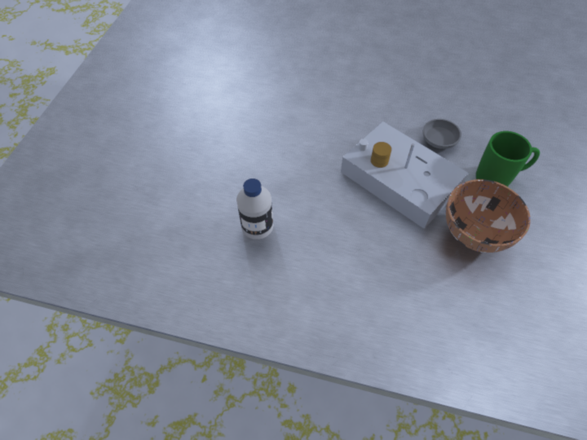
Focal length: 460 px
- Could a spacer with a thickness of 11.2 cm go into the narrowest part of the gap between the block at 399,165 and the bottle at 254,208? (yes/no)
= yes
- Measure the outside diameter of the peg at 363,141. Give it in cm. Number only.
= 1.7
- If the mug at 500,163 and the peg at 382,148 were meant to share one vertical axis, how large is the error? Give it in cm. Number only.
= 23.4
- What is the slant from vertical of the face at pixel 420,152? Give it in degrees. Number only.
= 88
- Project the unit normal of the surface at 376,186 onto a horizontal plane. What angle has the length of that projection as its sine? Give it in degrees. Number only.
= 90
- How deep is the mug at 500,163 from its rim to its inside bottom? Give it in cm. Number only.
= 8.9
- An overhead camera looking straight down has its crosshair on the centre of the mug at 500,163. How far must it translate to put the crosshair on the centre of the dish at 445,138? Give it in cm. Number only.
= 13.8
